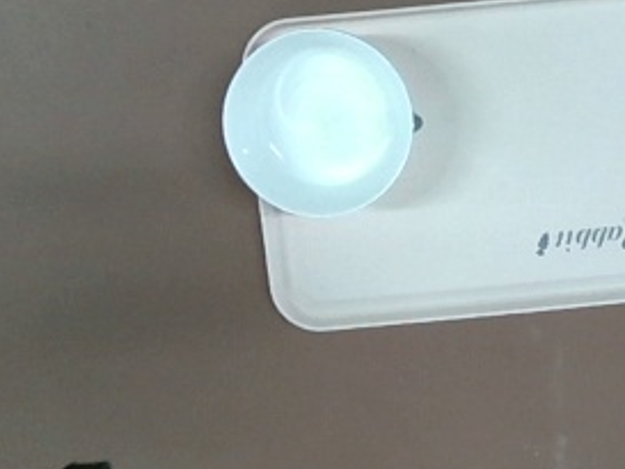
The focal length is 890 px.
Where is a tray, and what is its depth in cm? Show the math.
Position in the image: (594, 133)
Opposite edges: (466, 6), (494, 314)
Span in the image = √((494 − 466)² + (314 − 6)²) = 309 px
Physical span ≈ 21.7 cm
Distance = focal length × physical span ÷ span in the image = 890 × 21.7 ÷ 309 = 62.5 cm
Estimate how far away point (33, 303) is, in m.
0.628
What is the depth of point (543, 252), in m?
0.625
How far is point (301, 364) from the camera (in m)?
0.637
